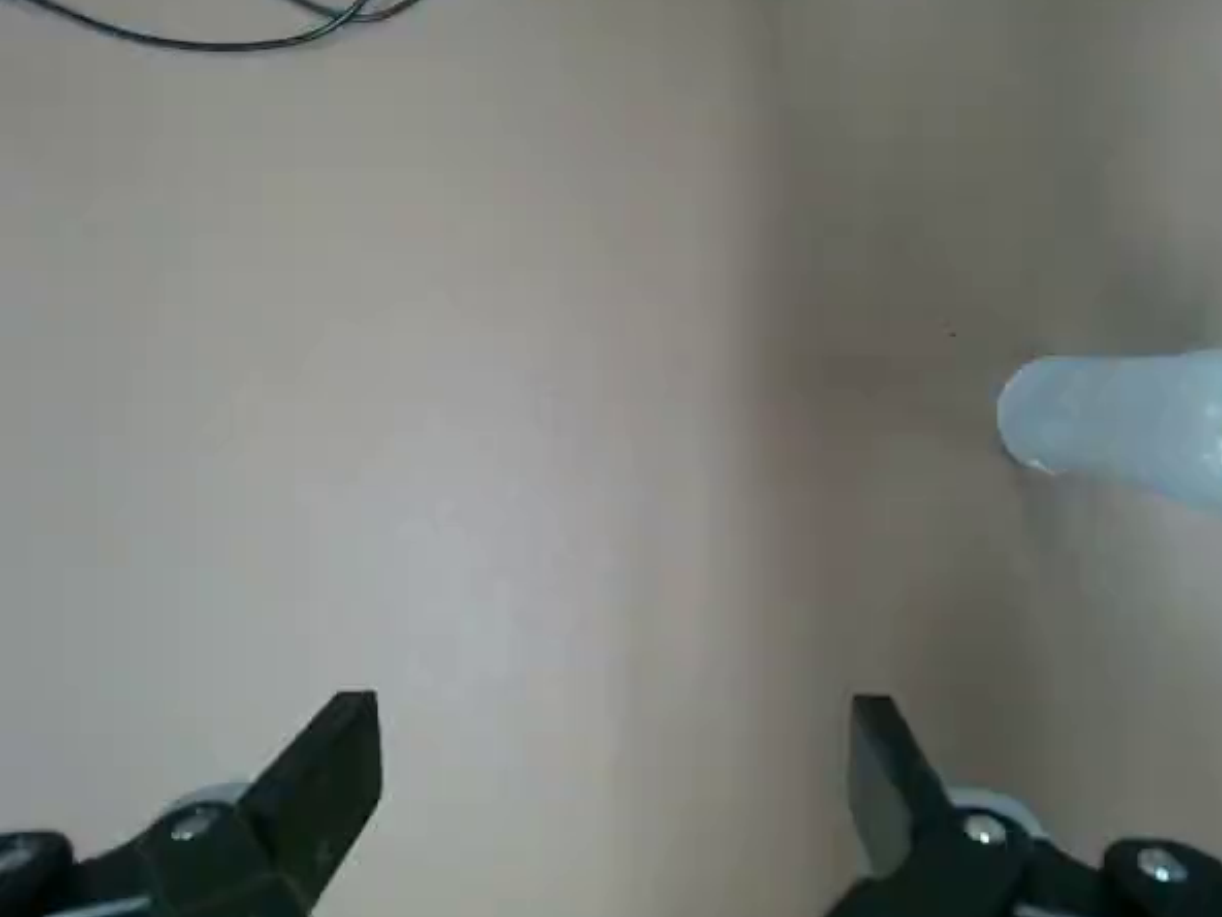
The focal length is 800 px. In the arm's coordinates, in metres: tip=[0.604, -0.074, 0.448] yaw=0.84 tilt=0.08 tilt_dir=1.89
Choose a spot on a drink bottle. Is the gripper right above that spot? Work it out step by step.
Drink bottle: pixel (1165, 430)
Where the gripper would land: (638, 479)
Gap right in the picture ~ 0.273 m
Gap up in the picture ~ 0.043 m
Picture right, in the arm's axes = (cos(yaw), sin(yaw)) = (cos(0.84), sin(0.84)) = (0.667, 0.745)
Picture up, in the arm's axes = (-sin(yaw), cos(yaw)) = (-0.745, 0.667)
Move = gap right * picture right + gap up * picture up = 0.273 * (0.667, 0.745) + 0.043 * (-0.745, 0.667) = (0.150, 0.232) m
New position = tip + move = (0.604, -0.074) + (0.150, 0.232) = (0.754, 0.158) m
Distance to move = sqrt(0.150**2 + 0.232**2) = 0.276 m
Lined up (within 0.02 m)? 0.276 >= 0.02, so no
